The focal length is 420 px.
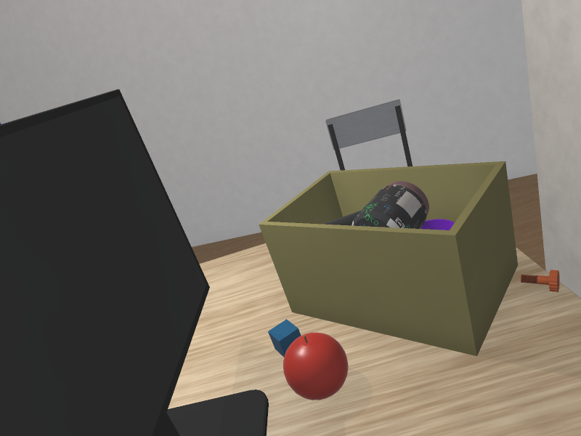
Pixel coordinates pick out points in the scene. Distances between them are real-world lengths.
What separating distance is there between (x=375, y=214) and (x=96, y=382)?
0.38 meters

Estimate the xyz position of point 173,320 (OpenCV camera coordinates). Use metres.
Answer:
(-0.146, 0.129, 0.529)

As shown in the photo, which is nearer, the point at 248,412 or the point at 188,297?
the point at 248,412

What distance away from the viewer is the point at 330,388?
0.49m

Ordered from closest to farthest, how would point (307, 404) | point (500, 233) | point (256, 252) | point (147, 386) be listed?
1. point (147, 386)
2. point (307, 404)
3. point (500, 233)
4. point (256, 252)

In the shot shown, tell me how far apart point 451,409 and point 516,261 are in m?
0.28

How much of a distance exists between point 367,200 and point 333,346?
30.9 cm

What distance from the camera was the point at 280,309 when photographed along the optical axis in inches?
28.68

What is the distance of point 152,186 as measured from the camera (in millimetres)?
577

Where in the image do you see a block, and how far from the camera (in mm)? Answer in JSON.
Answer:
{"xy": [283, 336], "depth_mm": 606}

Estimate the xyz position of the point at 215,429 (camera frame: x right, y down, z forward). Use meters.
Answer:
(-0.093, 0.261, 0.522)

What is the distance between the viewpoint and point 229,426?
1.707ft

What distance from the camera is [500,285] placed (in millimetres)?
577

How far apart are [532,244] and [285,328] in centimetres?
202.1

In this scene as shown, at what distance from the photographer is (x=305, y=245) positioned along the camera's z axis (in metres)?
0.60

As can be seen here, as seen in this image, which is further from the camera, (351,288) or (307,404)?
(351,288)

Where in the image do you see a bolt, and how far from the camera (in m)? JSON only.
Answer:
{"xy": [544, 280], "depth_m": 0.568}

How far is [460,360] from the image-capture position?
0.51 m

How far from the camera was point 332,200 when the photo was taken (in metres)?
0.77
